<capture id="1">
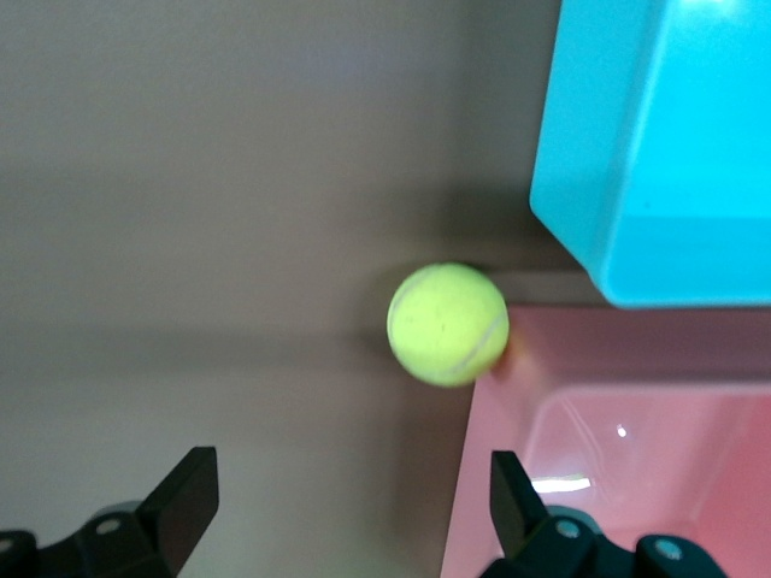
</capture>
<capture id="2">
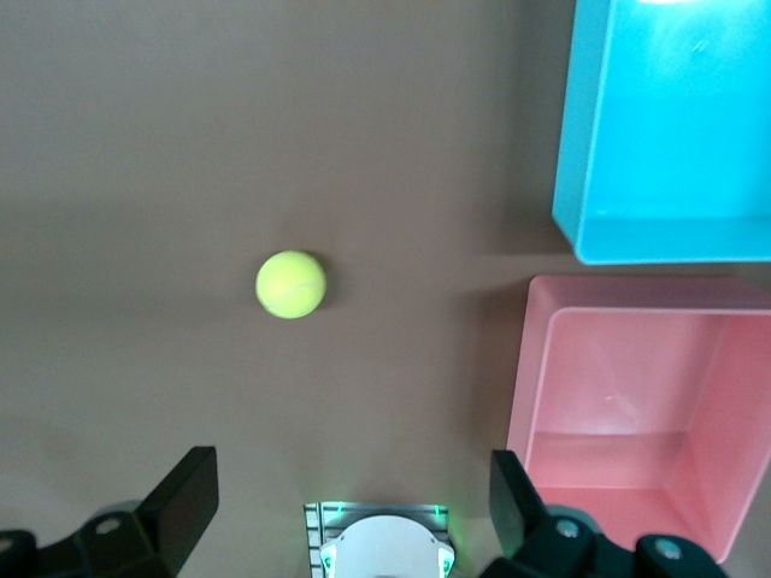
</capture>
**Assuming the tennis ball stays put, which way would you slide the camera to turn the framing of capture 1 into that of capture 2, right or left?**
right

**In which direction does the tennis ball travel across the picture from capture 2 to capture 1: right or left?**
right

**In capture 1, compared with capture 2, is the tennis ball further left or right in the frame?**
right

